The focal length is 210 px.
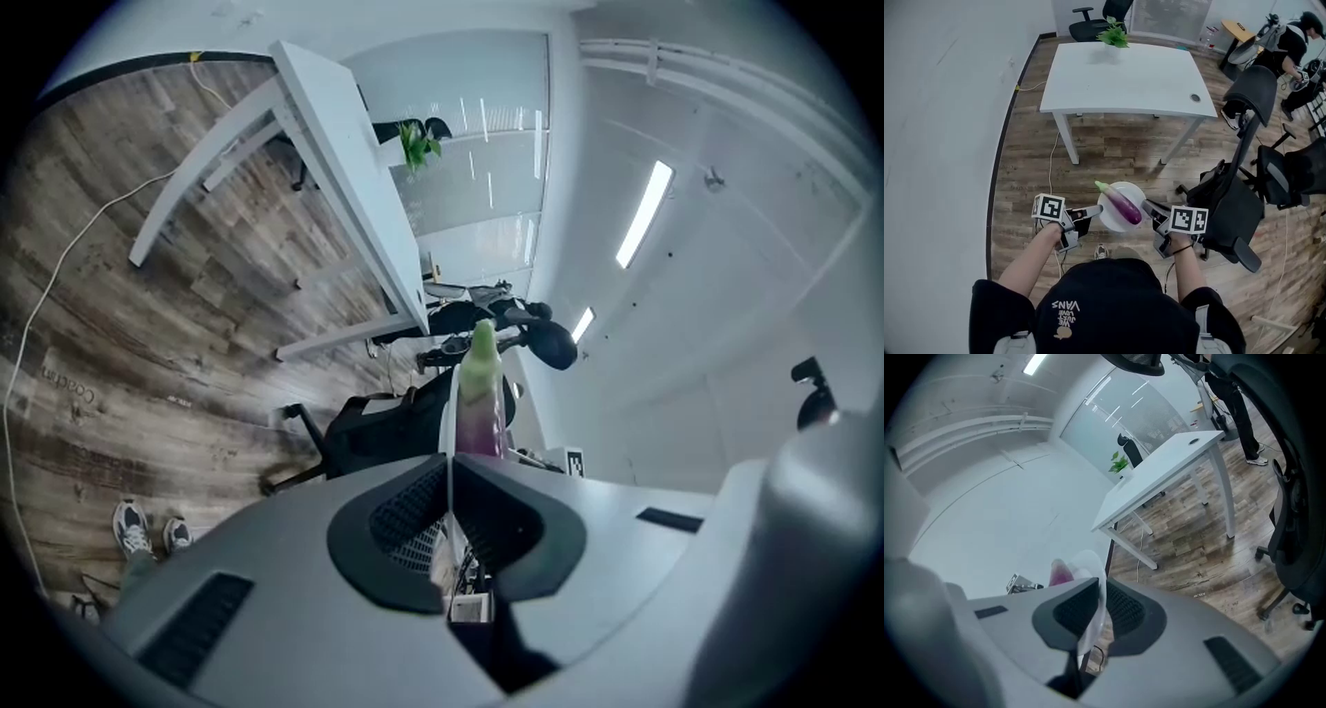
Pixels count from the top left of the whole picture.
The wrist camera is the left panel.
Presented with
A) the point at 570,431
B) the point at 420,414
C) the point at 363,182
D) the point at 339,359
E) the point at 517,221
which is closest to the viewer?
the point at 363,182

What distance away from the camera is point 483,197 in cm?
224.9

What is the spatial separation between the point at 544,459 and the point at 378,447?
0.611 meters

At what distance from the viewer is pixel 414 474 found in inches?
3.29

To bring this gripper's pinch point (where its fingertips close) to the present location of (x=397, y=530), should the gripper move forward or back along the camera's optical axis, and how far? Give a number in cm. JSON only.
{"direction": "back", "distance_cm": 4.2}

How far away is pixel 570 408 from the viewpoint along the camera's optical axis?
4.314m

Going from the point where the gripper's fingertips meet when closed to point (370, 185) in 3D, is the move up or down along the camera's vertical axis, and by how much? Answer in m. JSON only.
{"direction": "up", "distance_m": 0.493}

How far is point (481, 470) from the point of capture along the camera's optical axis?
84mm

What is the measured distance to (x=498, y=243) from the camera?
292.7cm

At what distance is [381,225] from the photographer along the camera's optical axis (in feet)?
1.597

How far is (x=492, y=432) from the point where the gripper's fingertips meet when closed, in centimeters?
2.4

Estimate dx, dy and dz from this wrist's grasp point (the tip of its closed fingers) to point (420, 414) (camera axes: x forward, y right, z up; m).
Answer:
(0.614, -0.095, -0.165)

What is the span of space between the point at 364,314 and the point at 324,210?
1027mm

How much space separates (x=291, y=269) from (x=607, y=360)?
4.895 m

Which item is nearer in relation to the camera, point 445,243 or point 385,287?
point 385,287

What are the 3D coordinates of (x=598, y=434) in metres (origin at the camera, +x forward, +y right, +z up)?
(3.858, 3.413, -1.791)

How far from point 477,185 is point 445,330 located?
192.3 centimetres

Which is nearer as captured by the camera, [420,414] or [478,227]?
[420,414]

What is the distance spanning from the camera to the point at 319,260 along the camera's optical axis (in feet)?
4.441

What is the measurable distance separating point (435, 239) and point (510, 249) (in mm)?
1219

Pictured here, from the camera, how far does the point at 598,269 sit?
2.922m

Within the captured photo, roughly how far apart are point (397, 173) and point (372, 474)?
2.766 meters

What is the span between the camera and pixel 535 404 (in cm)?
444.7

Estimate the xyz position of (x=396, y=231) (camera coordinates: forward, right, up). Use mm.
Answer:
(630, -164, 406)

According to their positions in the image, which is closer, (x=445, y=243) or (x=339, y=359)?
(x=339, y=359)

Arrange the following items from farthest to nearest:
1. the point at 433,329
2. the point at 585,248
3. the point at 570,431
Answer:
the point at 570,431 > the point at 585,248 > the point at 433,329

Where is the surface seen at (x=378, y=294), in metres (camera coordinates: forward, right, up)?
(2.346, -0.791, 0.681)
